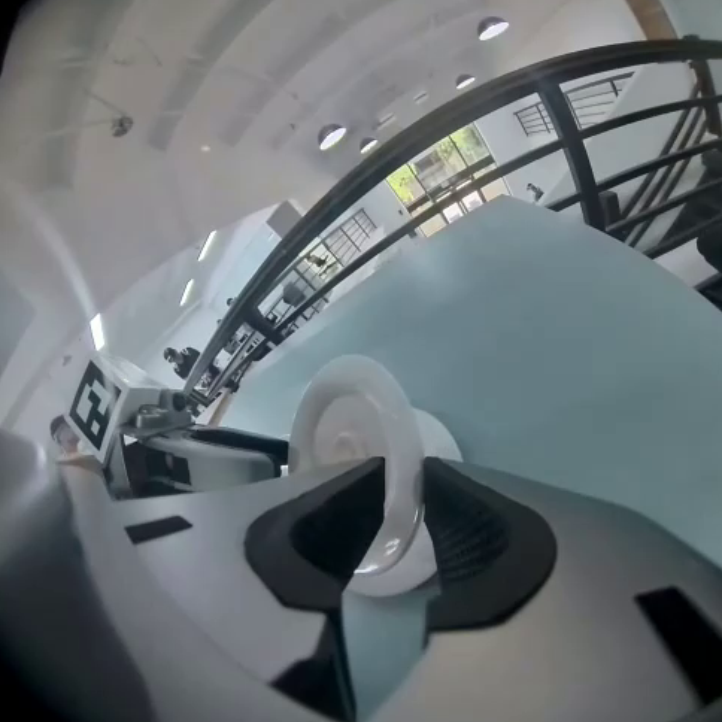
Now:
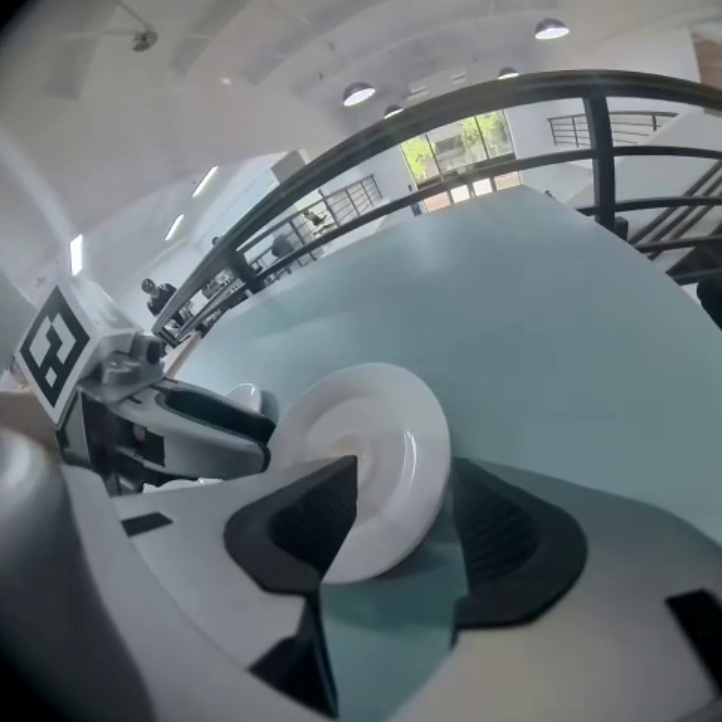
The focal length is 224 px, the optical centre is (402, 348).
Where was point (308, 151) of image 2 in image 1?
[298, 199]
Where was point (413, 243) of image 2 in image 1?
[411, 275]
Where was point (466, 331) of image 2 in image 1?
[469, 353]
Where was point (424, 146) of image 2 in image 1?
[404, 170]
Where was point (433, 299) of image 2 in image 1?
[436, 327]
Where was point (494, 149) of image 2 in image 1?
[471, 156]
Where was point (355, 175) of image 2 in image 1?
[348, 212]
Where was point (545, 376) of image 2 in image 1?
[543, 382]
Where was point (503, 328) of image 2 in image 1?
[501, 344]
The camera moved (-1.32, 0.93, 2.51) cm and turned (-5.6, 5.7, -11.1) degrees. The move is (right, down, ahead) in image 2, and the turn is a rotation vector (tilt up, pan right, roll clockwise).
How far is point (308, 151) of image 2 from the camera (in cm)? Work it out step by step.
Same point in image 1: (298, 199)
Lens distortion: too large to triangulate
Estimated depth ≈ 419.5 cm
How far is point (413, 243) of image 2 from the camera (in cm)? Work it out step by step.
Same point in image 1: (411, 275)
Lens distortion: small
Without the rotation = (411, 275) rotated by (5.6, -5.7, 11.1) degrees = (405, 251)
Disparity in x = 405 - 413 = -8 px, too small to triangulate
Estimated depth ≈ 39.6 cm
